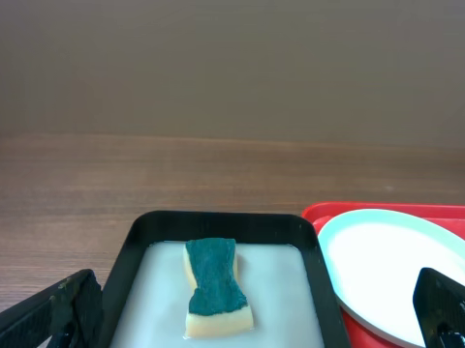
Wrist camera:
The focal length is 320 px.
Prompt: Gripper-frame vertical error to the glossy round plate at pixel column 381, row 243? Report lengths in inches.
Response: Move the gripper 6.5in down.

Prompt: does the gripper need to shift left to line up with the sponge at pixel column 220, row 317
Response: yep

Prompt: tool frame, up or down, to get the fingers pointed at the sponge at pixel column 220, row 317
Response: It's down.

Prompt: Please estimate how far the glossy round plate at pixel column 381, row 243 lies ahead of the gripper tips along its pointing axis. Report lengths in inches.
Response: Roughly 9.0in.

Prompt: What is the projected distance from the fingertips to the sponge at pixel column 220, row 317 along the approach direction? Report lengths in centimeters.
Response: About 10.3cm along the axis.

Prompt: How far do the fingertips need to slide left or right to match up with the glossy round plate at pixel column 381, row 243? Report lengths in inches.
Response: It's 5.8in right.

